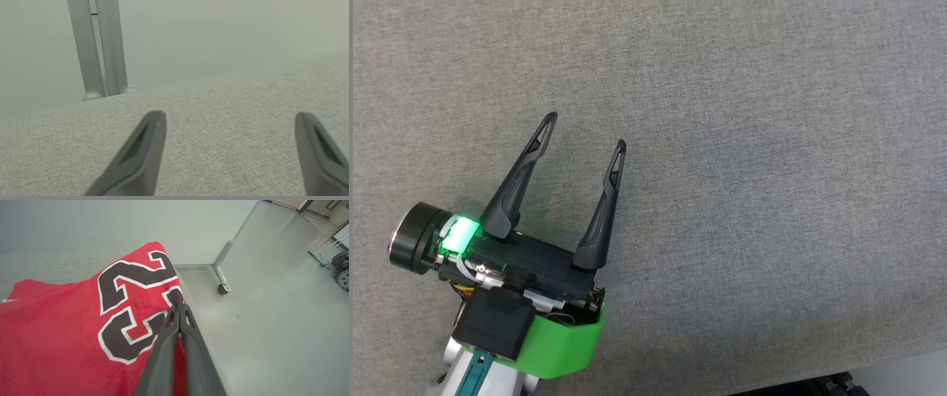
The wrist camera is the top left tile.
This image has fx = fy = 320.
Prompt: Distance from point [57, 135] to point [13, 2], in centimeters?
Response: It's about 36.8 centimeters.

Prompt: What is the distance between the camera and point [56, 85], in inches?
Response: Around 23.9 inches.

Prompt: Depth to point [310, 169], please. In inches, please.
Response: Approximately 3.4 inches.

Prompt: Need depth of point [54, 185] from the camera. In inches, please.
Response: About 7.8 inches from the camera.

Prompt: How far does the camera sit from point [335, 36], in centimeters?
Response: That's 81.2 centimeters.

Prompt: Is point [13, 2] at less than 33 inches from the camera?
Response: Yes

